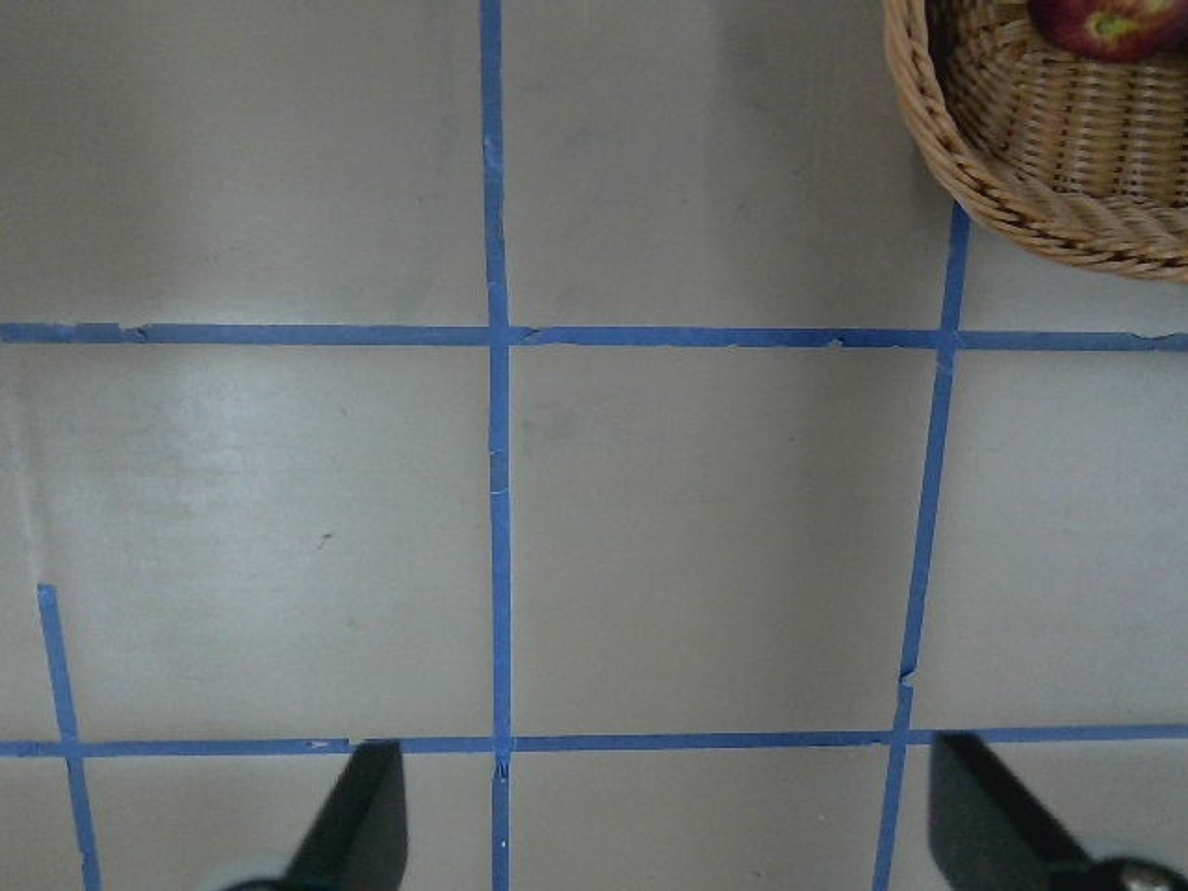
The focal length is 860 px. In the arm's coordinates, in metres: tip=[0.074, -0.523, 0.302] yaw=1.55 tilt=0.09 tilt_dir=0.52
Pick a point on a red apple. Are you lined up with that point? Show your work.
Red apple: at (1096, 28)
Where the gripper would land: (593, 446)
Offset right in the picture ≈ 0.224 m
Offset up in the picture ≈ 0.190 m
Picture right, in the arm's axes = (cos(yaw), sin(yaw)) = (cos(1.55), sin(1.55)) = (0.021, 1.000)
Picture up, in the arm's axes = (-sin(yaw), cos(yaw)) = (-1.000, 0.021)
Move = offset right × picture right + offset up × picture up = 0.224 × (0.021, 1.000) + 0.190 × (-1.000, 0.021) = (-0.185, 0.228) m
Goal = tip + move = (0.074, -0.523) + (-0.185, 0.228) = (-0.111, -0.295) m
Length of the move = √((-0.185)² + 0.228²) = 0.294 m
Lined up (within 0.02 m)? 0.294 ≥ 0.02, so no
